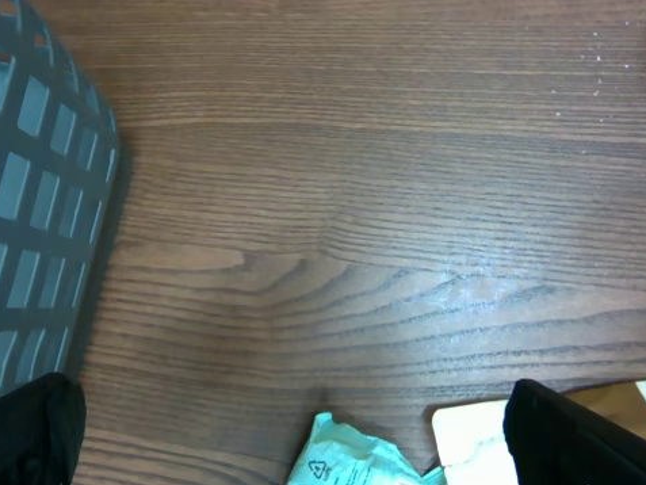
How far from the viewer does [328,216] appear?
0.282 metres

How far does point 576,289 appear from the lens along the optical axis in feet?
0.871

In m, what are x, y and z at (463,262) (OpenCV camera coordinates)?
(0.084, 0.012, 0.272)

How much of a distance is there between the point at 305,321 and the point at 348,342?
2.9cm

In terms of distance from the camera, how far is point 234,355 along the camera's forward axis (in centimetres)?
26.9

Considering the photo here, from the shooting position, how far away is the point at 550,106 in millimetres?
286

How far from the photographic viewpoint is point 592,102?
0.934 feet

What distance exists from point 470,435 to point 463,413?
0.011 metres

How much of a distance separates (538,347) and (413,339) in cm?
7.0

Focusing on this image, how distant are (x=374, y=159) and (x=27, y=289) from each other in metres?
0.207

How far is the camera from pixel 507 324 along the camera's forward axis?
0.867 feet

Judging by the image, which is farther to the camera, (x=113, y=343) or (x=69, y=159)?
(x=113, y=343)

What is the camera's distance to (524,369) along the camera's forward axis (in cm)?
25.9

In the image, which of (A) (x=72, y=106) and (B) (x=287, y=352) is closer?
(A) (x=72, y=106)

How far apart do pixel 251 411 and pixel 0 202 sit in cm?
17.5

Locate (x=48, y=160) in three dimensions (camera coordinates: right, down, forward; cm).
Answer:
(-12.5, -3.7, 19.0)

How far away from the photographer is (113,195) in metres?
0.267

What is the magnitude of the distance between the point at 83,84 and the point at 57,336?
0.432 feet

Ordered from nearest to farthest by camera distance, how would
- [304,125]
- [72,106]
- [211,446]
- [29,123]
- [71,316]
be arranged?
[29,123], [72,106], [71,316], [211,446], [304,125]

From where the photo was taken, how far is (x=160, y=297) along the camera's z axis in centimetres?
27.8

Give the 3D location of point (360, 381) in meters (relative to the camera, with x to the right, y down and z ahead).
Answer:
(0.022, 0.082, 0.263)

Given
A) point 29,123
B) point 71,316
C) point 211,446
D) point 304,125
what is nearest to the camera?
point 29,123

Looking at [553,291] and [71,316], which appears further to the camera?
[553,291]
